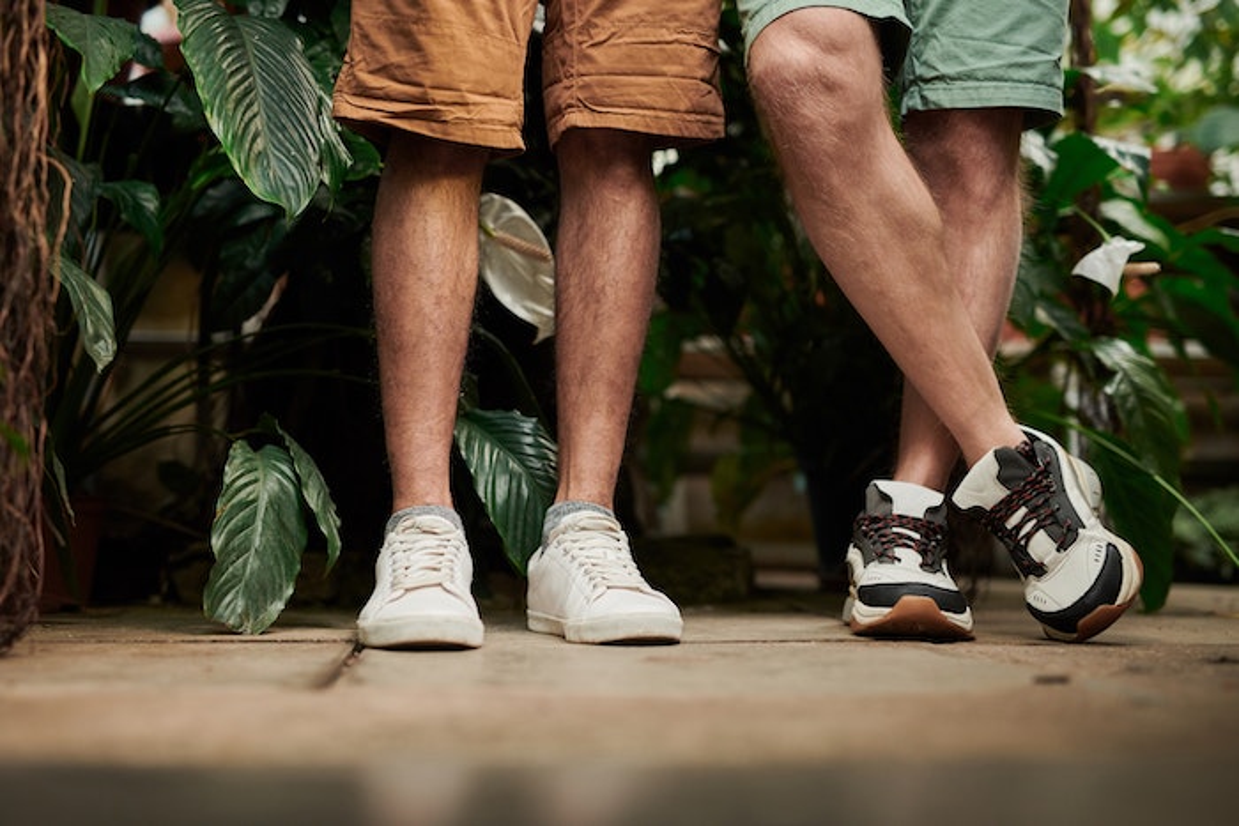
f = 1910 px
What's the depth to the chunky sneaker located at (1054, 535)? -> 5.5 feet
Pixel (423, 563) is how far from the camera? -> 5.3 feet
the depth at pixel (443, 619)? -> 5.1 feet
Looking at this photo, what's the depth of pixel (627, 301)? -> 5.8 feet
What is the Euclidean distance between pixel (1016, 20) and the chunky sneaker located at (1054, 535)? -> 1.6 feet
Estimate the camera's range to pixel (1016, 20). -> 5.8 feet
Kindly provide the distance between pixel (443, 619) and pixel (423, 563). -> 0.3 feet
